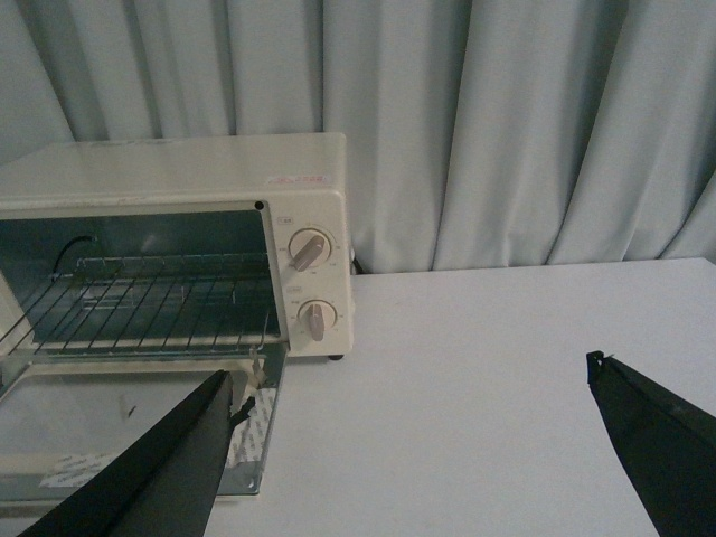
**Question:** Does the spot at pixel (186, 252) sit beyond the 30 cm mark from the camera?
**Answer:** Yes.

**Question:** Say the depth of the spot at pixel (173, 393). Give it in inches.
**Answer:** ~17.6 in.

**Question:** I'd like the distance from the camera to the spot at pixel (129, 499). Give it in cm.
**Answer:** ~6.4 cm.

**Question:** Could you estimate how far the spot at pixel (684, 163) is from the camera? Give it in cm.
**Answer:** ~55.5 cm.

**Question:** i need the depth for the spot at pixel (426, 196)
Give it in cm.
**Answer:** ~57.2 cm.

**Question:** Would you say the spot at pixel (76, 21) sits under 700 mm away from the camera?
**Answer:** Yes.

